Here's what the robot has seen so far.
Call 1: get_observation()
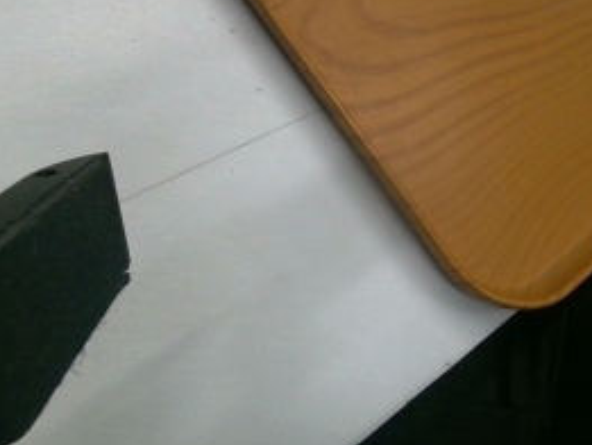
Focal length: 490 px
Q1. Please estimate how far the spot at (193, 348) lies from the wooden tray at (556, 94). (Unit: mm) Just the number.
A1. 194

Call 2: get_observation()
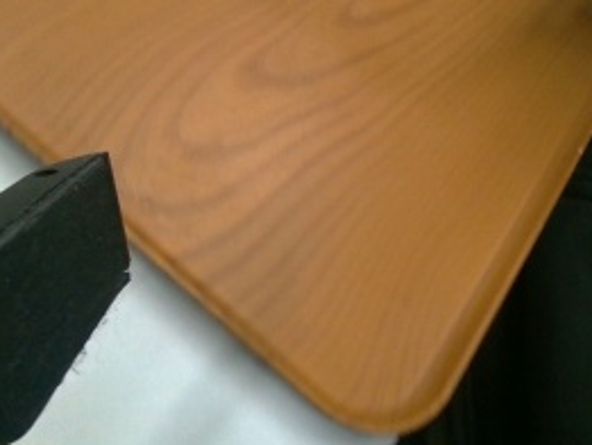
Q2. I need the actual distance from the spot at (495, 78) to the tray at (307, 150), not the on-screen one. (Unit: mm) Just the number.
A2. 133

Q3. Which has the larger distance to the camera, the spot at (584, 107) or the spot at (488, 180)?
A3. spot at (584, 107)

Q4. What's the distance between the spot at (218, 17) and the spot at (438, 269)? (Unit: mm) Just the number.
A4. 161

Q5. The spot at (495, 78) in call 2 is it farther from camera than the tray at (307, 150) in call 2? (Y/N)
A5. Y

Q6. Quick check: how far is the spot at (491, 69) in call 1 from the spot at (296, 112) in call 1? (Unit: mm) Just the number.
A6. 96

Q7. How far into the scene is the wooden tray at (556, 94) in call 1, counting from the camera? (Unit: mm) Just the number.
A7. 220

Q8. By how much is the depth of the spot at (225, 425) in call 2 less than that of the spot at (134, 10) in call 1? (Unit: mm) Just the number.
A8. 31

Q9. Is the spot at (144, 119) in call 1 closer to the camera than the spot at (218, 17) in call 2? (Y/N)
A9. Y

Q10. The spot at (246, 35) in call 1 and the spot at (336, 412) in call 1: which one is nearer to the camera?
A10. spot at (336, 412) in call 1

